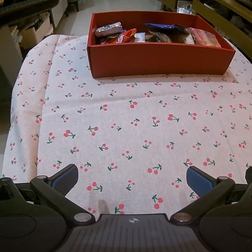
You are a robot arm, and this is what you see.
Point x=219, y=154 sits 22 cm from the camera.
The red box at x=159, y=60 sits 28 cm from the camera.
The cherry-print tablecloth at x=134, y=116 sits 26 cm from the camera.
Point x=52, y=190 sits 8 cm from the camera.
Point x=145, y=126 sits 25 cm from the camera.
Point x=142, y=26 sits 39 cm from the camera.
